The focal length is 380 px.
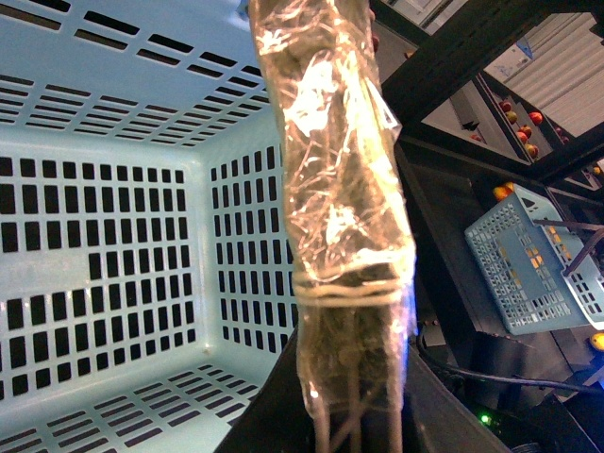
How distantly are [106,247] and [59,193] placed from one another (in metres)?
0.053

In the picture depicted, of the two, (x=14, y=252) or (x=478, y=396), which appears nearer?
(x=14, y=252)

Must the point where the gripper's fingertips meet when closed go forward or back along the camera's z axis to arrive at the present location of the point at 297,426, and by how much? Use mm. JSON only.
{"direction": "back", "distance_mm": 39}

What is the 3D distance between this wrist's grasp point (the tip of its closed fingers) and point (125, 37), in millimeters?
163

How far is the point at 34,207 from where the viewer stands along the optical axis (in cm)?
27.2

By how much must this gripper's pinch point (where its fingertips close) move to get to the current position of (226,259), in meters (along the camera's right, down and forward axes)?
(-0.078, 0.004, 0.246)

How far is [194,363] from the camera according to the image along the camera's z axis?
1.158ft

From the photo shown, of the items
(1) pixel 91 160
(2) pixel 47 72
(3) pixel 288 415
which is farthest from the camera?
(1) pixel 91 160

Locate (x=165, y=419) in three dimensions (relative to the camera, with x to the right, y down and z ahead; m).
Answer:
(-0.095, 0.131, 0.259)

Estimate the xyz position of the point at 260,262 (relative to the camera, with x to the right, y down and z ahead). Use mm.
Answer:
(-34, 26, 314)

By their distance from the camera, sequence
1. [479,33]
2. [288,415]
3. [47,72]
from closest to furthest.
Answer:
[288,415]
[47,72]
[479,33]

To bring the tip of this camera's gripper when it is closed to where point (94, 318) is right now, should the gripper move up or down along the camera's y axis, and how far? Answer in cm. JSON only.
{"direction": "down", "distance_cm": 4.8}

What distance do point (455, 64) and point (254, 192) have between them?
0.637 m

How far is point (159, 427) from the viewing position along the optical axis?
0.249 meters

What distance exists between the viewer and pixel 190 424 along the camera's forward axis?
25.4cm

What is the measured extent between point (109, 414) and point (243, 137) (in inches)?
9.27

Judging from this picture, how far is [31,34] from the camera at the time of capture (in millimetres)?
169

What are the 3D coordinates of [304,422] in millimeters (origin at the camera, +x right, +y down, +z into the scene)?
(0, 32, 63)

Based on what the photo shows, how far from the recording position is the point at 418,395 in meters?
0.068

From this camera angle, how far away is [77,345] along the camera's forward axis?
28.7 centimetres

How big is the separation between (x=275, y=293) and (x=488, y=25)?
69.2 centimetres

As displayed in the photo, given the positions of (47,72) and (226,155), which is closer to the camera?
(47,72)

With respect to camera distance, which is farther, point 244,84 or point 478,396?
point 478,396

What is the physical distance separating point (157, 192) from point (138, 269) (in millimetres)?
70

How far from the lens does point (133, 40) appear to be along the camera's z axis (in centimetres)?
18.1

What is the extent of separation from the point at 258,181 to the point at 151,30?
0.161 meters

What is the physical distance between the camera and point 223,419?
26.0 cm
